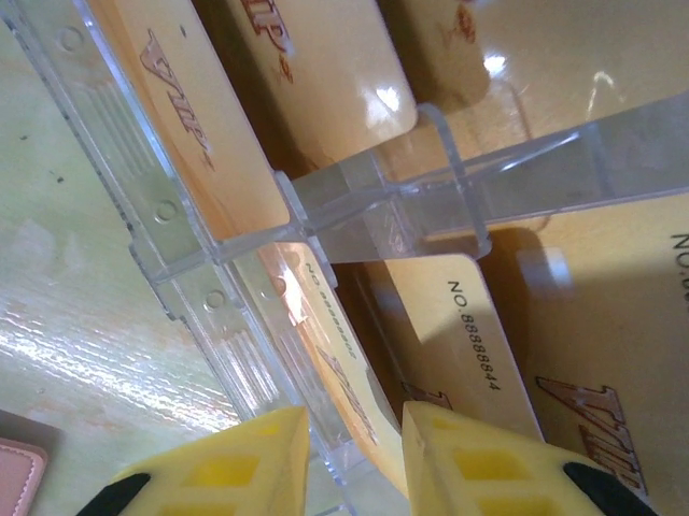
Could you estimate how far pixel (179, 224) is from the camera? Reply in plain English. Pixel (179, 224) sits 15 centimeters from the camera.
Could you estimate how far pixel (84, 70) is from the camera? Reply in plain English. Pixel (84, 70) sits 14 centimeters from the camera.
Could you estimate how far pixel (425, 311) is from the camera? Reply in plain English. Pixel (425, 311) sits 9 centimeters from the camera.
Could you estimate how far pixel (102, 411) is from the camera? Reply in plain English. Pixel (102, 411) sits 16 centimeters from the camera.
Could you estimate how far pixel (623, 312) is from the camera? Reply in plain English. Pixel (623, 312) sits 7 centimeters from the camera.
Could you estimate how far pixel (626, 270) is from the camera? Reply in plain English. Pixel (626, 270) sits 7 centimeters from the camera.
